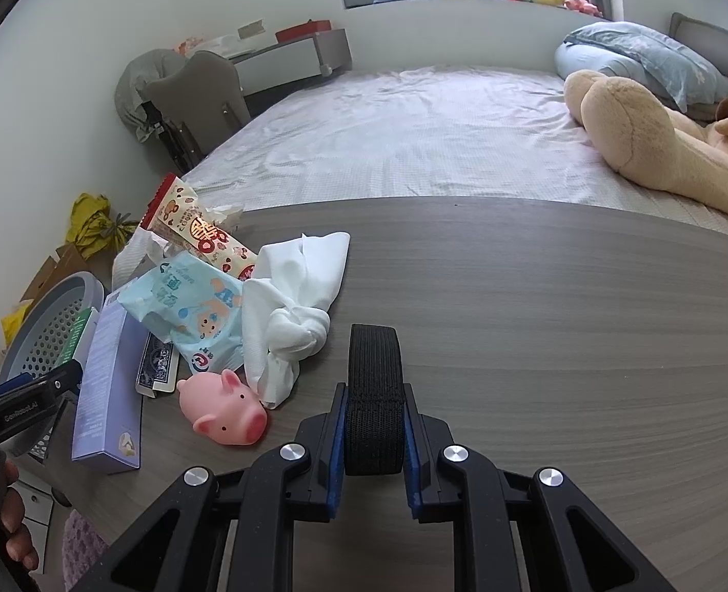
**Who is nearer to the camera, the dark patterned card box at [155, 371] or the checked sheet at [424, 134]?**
the dark patterned card box

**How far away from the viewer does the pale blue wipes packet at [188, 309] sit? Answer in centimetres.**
16.4 centimetres

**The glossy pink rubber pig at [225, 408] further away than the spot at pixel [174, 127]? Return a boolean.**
false

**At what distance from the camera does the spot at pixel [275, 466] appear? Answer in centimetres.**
6.7 centimetres

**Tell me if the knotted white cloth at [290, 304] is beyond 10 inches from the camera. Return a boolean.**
false

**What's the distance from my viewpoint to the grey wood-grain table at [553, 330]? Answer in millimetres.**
141 millimetres

